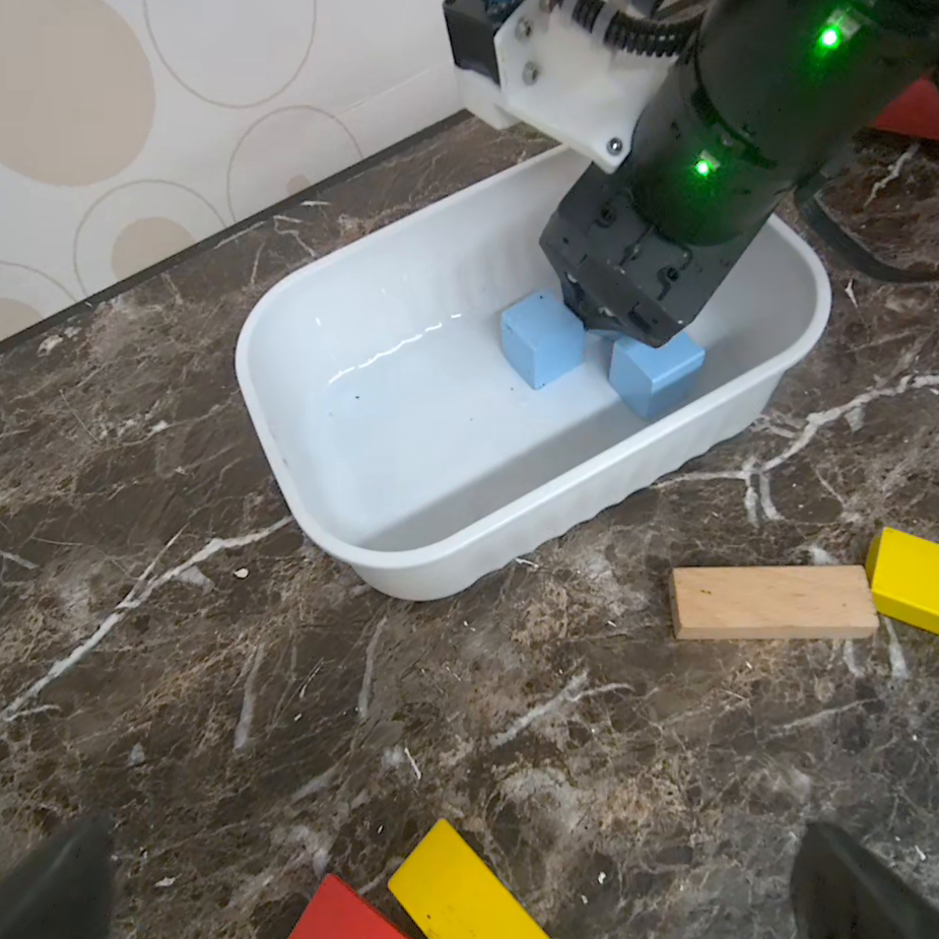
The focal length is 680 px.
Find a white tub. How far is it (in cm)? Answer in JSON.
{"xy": [437, 465], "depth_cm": 33.8}
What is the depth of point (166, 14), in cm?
39.4
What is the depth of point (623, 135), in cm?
25.1
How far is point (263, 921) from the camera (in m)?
0.252
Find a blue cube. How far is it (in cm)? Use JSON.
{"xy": [538, 326], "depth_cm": 34.0}
